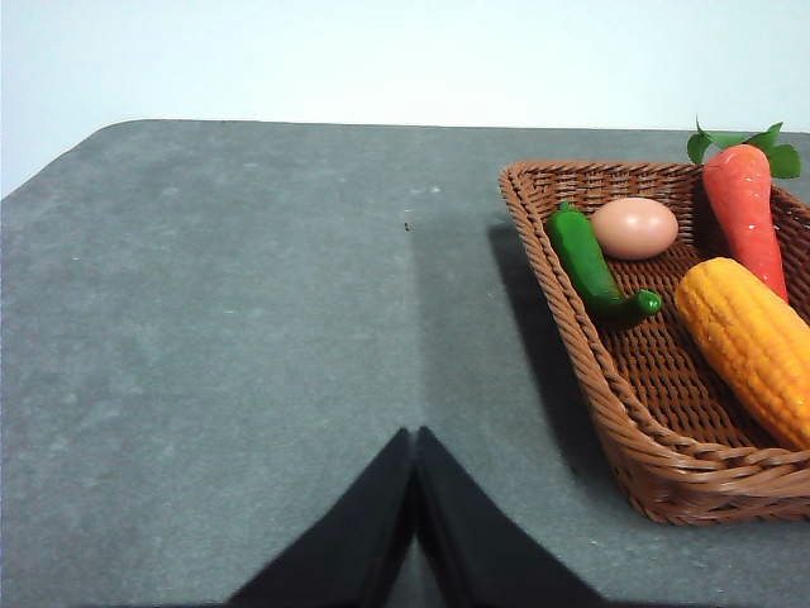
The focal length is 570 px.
[INFO] closer to camera (the green pepper vs the brown wicker basket): the brown wicker basket
[INFO] camera-to-peach-brown egg distance: 39.5 centimetres
[INFO] the corn depth value: 27.4 centimetres
